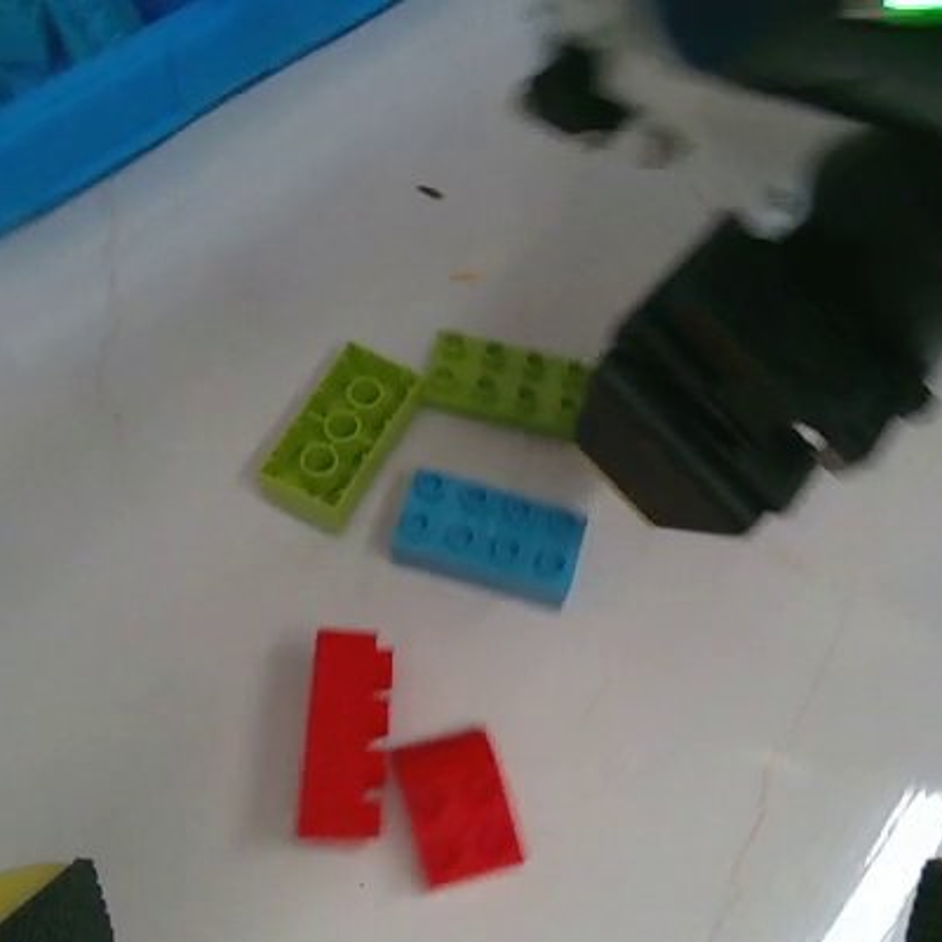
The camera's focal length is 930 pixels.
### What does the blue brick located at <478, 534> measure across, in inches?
Approximately 1.3 inches.

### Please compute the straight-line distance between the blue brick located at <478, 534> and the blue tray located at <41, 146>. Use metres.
Close to 0.214 metres.

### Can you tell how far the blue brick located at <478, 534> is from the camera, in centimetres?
Roughly 31.7 centimetres from the viewpoint.

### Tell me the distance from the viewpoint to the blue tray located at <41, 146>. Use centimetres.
Roughly 33.3 centimetres.

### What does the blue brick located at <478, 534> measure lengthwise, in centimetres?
Around 6.1 centimetres long.

